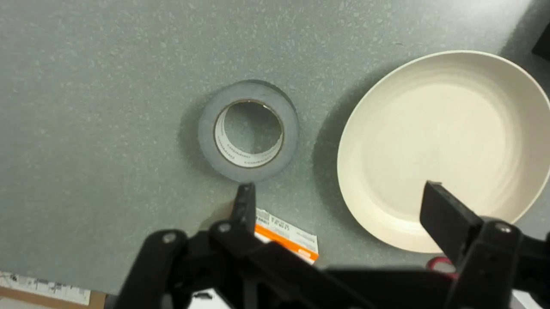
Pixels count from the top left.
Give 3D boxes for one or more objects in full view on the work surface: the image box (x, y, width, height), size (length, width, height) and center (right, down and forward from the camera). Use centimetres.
1. gray duct tape roll: [198, 81, 101, 101], [11.5, 11.2, 5.4], [-3.0, -3.2, 38.6] cm

